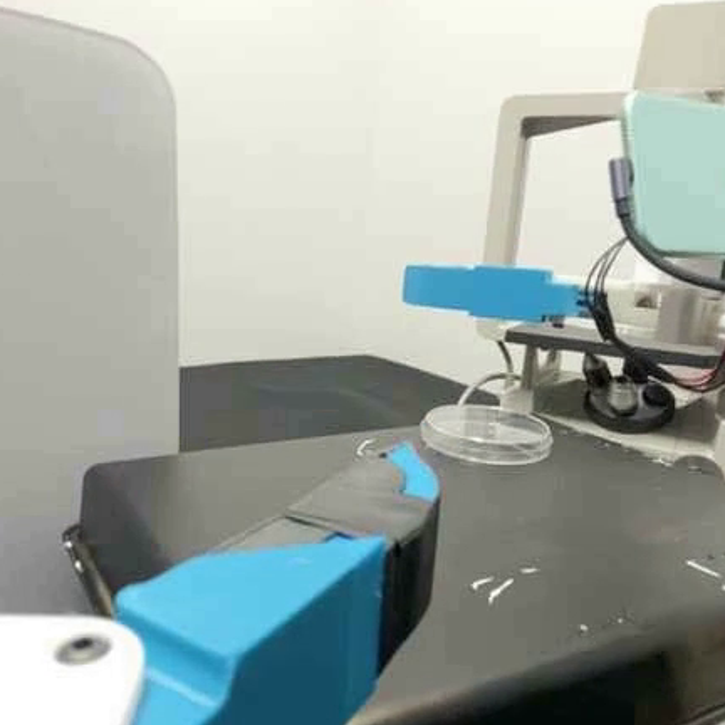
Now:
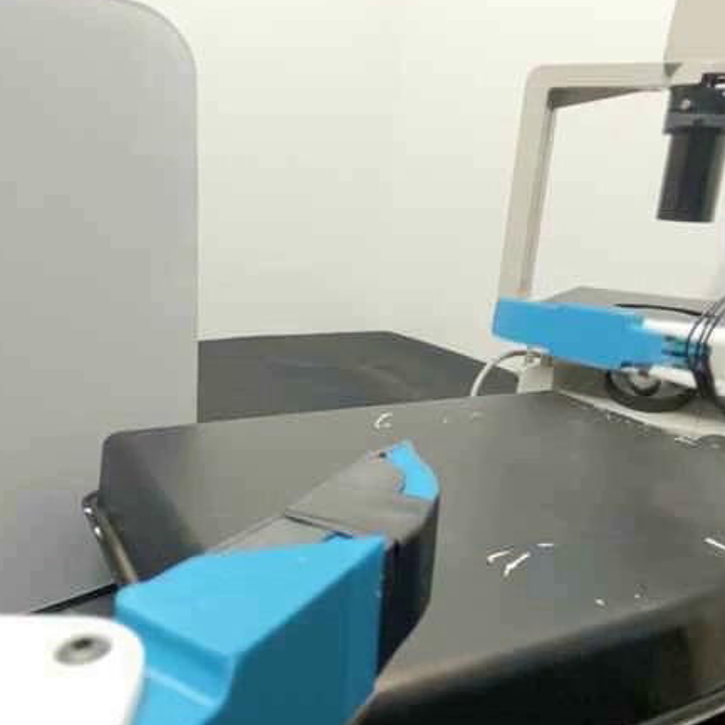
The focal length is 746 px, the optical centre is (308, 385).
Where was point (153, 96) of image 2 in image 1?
[133, 128]
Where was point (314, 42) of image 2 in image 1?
[293, 73]
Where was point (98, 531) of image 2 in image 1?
[78, 565]
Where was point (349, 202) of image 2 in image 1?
[330, 228]
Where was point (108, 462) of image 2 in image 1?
[89, 493]
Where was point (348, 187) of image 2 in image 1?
[328, 213]
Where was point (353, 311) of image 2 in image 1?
[335, 335]
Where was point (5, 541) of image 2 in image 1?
out of view
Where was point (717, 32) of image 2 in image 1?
[684, 63]
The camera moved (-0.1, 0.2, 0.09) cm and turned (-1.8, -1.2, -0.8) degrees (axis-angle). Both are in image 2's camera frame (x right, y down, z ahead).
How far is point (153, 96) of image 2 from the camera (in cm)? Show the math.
In image 1: (133, 128)
Lens distortion: small
Without the rotation = (133, 128) rotated by (1.8, 1.2, 0.8) degrees = (151, 100)
Parallax in y = 100 − 96 = 4 px, too small to triangulate
Estimated depth ≈ 46.6 cm
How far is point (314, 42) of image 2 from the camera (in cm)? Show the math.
In image 1: (293, 73)
Lens distortion: small
Without the rotation = (293, 73) rotated by (1.8, 1.2, 0.8) degrees = (313, 45)
Parallax in y = 45 − 42 = 3 px, too small to triangulate
Estimated depth ≈ 133.2 cm
